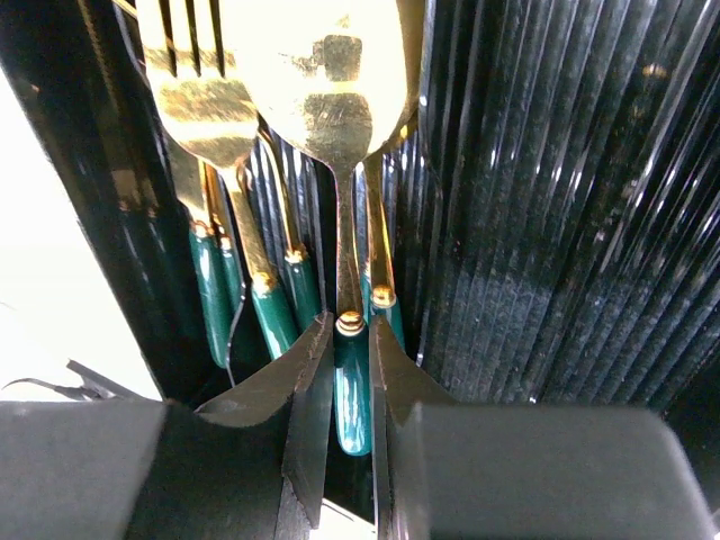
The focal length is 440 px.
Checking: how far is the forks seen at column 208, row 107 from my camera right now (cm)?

12.3

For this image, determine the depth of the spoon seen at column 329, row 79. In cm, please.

10.3

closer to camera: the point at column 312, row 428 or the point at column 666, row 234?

point at column 312, row 428

